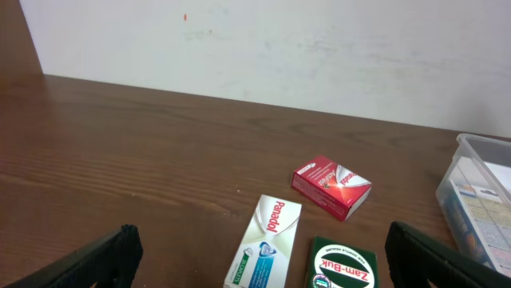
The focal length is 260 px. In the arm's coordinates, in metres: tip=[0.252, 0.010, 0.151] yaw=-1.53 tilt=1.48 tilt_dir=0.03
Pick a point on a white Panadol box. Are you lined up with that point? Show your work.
White Panadol box: at (258, 271)
Spot straight below the gripper: below the image
Offset right in the image ≈ 0.019 m
Offset up in the image ≈ 0.074 m
Image right, in the arm's axes = (cos(yaw), sin(yaw)) = (cos(-1.53), sin(-1.53)) = (0.041, -0.999)
Image up, in the arm's axes = (-sin(yaw), cos(yaw)) = (0.999, 0.041)
Move = offset right * image right + offset up * image up = 0.019 * (0.041, -0.999) + 0.074 * (0.999, 0.041) = (0.075, -0.016) m
Goal = tip + move = (0.252, 0.010) + (0.075, -0.016) = (0.327, -0.006) m
Length of the move = sqrt(0.075^2 + (-0.016)^2) = 0.077 m
Lined up (within 0.02 m)? 0.077 >= 0.02, so no
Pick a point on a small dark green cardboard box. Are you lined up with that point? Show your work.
Small dark green cardboard box: at (343, 267)
Spot straight below the gripper: below the image
Offset right in the image ≈ 0.102 m
Offset up in the image ≈ 0.086 m
Image right, in the arm's axes = (cos(yaw), sin(yaw)) = (cos(-1.53), sin(-1.53)) = (0.041, -0.999)
Image up, in the arm's axes = (-sin(yaw), cos(yaw)) = (0.999, 0.041)
Move = offset right * image right + offset up * image up = 0.102 * (0.041, -0.999) + 0.086 * (0.999, 0.041) = (0.090, -0.098) m
Goal = tip + move = (0.252, 0.010) + (0.090, -0.098) = (0.342, -0.088) m
Length of the move = sqrt(0.090^2 + (-0.098)^2) = 0.133 m
Lined up (within 0.02 m)? 0.133 >= 0.02, so no
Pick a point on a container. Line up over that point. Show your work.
Container: at (474, 188)
Spot straight below the gripper: below the image
Offset right in the image ≈ 0.269 m
Offset up in the image ≈ 0.169 m
Image right, in the arm's axes = (cos(yaw), sin(yaw)) = (cos(-1.53), sin(-1.53)) = (0.041, -0.999)
Image up, in the arm's axes = (-sin(yaw), cos(yaw)) = (0.999, 0.041)
Move = offset right * image right + offset up * image up = 0.269 * (0.041, -0.999) + 0.169 * (0.999, 0.041) = (0.180, -0.262) m
Goal = tip + move = (0.252, 0.010) + (0.180, -0.262) = (0.432, -0.252) m
Length of the move = sqrt(0.180^2 + (-0.262)^2) = 0.318 m
Lined up before the move (within 0.02 m)? 0.318 >= 0.02, so no
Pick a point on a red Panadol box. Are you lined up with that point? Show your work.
Red Panadol box: at (327, 183)
Spot straight below the gripper: below the image
Offset right in the image ≈ 0.110 m
Offset up in the image ≈ 0.203 m
Image right, in the arm's axes = (cos(yaw), sin(yaw)) = (cos(-1.53), sin(-1.53)) = (0.041, -0.999)
Image up, in the arm's axes = (-sin(yaw), cos(yaw)) = (0.999, 0.041)
Move = offset right * image right + offset up * image up = 0.110 * (0.041, -0.999) + 0.203 * (0.999, 0.041) = (0.207, -0.102) m
Goal = tip + move = (0.252, 0.010) + (0.207, -0.102) = (0.459, -0.092) m
Length of the move = sqrt(0.207^2 + (-0.102)^2) = 0.231 m
Lined up (within 0.02 m)? 0.231 >= 0.02, so no
